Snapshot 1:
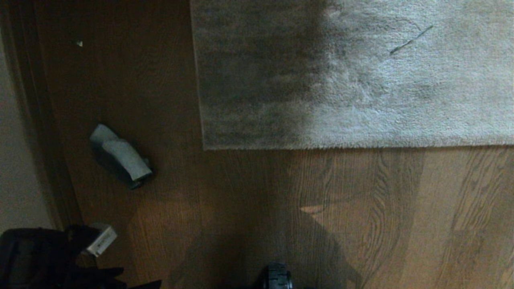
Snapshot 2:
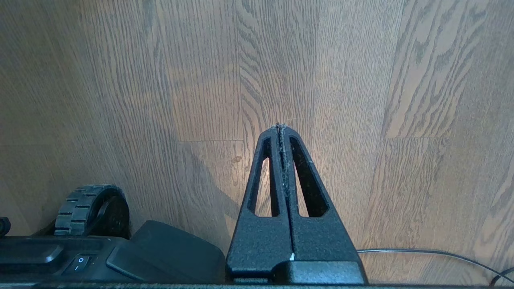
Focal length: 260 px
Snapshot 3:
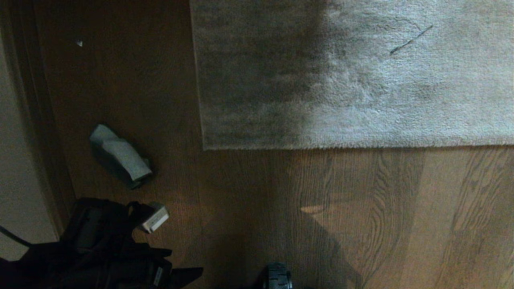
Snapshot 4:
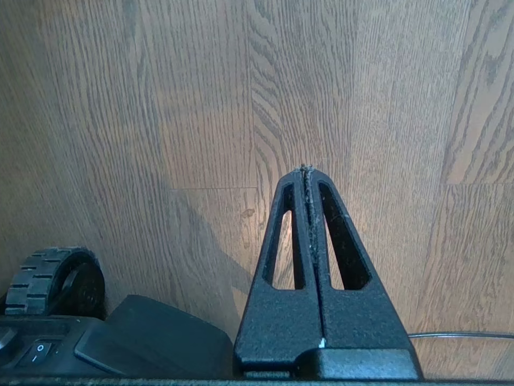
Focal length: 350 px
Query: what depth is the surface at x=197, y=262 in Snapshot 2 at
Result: Close to 501 mm.
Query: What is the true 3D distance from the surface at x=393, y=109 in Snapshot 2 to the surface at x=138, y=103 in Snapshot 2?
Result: Just about 445 mm.
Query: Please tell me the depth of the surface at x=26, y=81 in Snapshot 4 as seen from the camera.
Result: Around 447 mm.
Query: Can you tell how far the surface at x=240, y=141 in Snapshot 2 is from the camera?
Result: Looks like 476 mm.
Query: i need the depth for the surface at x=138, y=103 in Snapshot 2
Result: Roughly 455 mm.
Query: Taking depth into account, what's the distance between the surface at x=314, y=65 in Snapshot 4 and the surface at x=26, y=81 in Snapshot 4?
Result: Best guess: 360 mm.
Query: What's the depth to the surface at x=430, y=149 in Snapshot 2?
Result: About 463 mm.
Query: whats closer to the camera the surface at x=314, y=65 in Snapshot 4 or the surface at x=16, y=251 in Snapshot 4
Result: The surface at x=314, y=65 in Snapshot 4, I think.
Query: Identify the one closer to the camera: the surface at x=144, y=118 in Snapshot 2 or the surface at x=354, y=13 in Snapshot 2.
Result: Going with the surface at x=354, y=13 in Snapshot 2.
